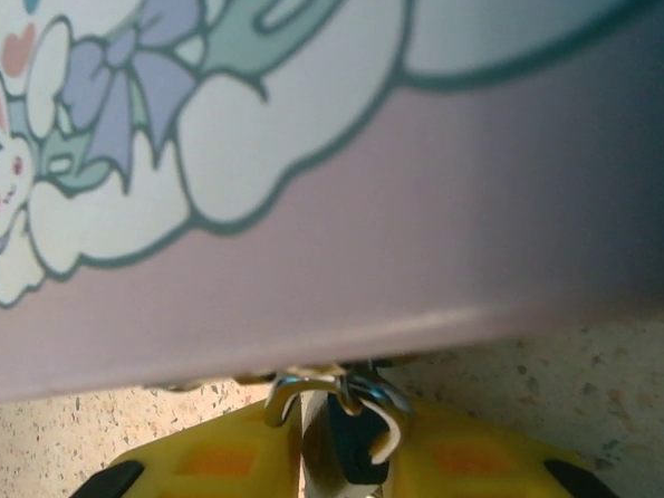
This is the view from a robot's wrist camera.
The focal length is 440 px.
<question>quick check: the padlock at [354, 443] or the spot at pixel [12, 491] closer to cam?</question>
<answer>padlock at [354, 443]</answer>
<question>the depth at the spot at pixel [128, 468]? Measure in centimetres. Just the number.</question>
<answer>6.2</answer>
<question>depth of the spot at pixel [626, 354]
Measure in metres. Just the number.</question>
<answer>0.076</answer>
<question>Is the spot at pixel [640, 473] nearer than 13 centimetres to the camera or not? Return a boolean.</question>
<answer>true</answer>
